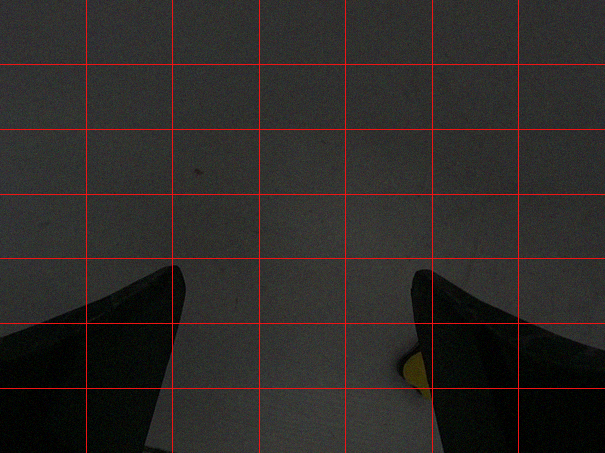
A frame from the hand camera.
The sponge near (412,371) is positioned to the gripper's right.
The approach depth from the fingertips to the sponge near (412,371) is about 1.5 inches.
